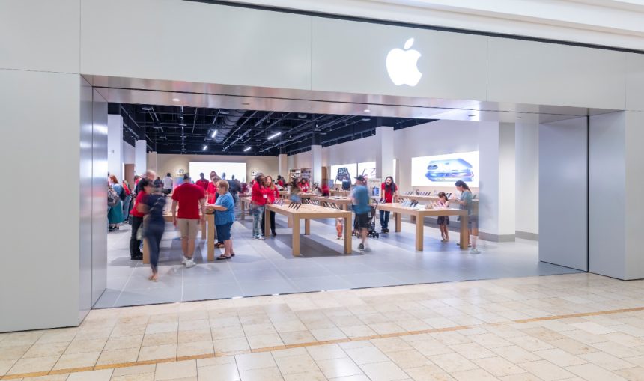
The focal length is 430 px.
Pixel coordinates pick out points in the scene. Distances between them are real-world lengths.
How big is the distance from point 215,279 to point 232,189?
7.31 m

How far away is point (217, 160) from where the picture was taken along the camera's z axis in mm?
32250

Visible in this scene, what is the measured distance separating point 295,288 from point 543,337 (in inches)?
110

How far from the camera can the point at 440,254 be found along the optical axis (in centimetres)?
779

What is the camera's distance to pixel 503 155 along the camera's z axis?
376 inches

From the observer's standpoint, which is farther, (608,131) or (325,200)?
(325,200)

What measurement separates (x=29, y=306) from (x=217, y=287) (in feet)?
6.70

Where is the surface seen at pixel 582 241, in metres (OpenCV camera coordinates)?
(3.95, 0.77, 6.46)

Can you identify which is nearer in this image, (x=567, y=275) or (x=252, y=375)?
(x=252, y=375)

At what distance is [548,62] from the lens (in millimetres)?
5758

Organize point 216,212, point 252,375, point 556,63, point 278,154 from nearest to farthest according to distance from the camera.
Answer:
point 252,375 < point 556,63 < point 216,212 < point 278,154

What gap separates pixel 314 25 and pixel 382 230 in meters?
6.92

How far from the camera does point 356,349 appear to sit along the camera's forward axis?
136 inches

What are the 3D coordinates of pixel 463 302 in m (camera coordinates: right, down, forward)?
(1.60, 1.27, 4.80)

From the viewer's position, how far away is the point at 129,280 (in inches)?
225

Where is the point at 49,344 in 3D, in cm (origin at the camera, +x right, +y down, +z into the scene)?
(-227, 129, 354)

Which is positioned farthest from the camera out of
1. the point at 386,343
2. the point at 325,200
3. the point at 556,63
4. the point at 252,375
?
the point at 325,200

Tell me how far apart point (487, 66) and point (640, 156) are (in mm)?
2684

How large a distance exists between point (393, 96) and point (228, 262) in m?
3.81

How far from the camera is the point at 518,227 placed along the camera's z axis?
33.9 ft

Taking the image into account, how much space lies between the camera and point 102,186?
16.3 ft

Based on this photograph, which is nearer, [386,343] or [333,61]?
[386,343]

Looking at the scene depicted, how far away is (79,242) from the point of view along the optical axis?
401 centimetres
